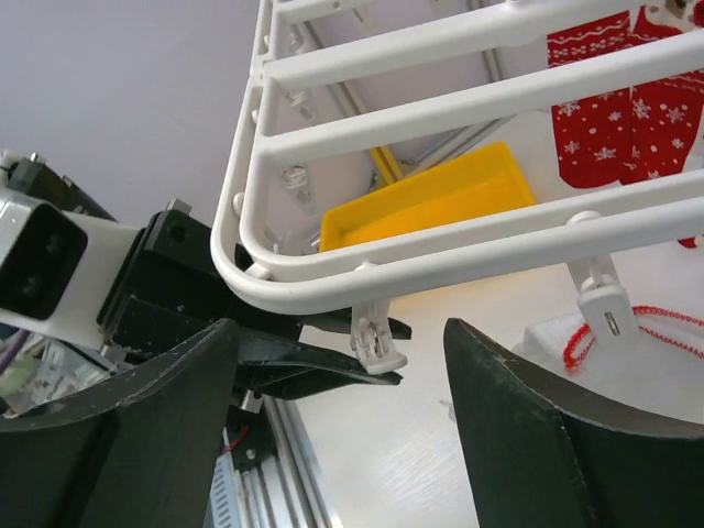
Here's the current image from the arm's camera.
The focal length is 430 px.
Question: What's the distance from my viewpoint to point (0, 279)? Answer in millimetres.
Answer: 146mm.

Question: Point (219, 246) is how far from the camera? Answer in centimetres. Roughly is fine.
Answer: 17cm.

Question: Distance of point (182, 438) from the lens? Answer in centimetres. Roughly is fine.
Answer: 10cm.

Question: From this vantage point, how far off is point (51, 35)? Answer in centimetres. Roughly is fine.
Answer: 62cm.

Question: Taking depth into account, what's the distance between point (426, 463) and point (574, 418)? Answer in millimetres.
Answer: 497mm.

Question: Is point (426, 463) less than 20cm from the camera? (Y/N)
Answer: N.

